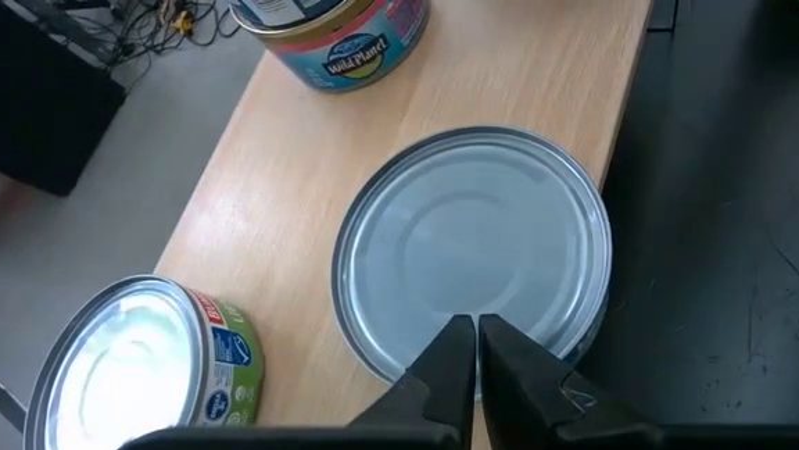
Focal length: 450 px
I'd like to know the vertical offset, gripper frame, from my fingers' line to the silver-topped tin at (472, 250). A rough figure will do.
1 cm up.
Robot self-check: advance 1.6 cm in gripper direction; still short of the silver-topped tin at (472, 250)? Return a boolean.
True
